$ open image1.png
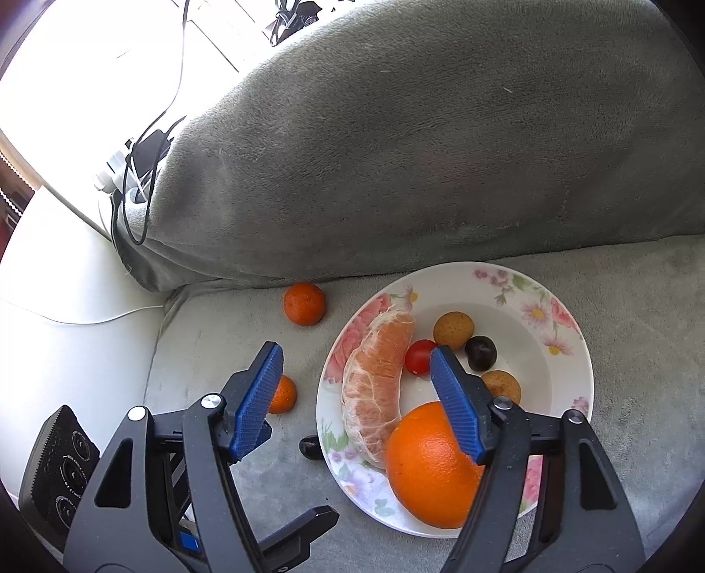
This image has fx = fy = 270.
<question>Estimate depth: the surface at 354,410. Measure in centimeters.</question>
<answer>14.9 cm</answer>
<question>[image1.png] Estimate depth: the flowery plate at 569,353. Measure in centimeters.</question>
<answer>11.5 cm</answer>
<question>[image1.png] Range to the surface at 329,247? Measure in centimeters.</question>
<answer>21.7 cm</answer>
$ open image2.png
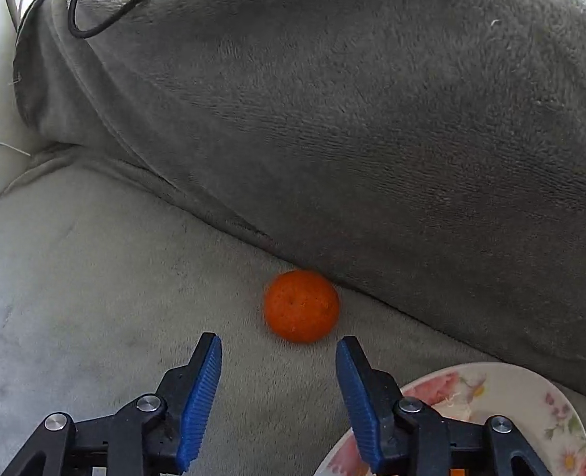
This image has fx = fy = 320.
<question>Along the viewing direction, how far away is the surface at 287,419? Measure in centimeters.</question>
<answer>14.9 cm</answer>
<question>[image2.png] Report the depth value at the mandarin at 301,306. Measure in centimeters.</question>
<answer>16.0 cm</answer>
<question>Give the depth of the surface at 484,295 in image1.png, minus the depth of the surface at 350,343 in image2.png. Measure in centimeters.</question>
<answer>5.2 cm</answer>
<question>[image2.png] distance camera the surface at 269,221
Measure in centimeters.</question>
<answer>18.9 cm</answer>
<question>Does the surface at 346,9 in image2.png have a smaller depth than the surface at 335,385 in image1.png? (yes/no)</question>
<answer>Yes</answer>
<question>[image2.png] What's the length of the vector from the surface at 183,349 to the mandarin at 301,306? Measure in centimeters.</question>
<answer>7.7 cm</answer>
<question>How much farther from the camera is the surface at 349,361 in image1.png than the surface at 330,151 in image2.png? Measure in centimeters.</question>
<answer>5.9 cm</answer>
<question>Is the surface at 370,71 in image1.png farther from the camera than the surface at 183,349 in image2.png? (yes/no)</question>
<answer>No</answer>
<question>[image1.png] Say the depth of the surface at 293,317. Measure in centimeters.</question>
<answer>24.4 cm</answer>
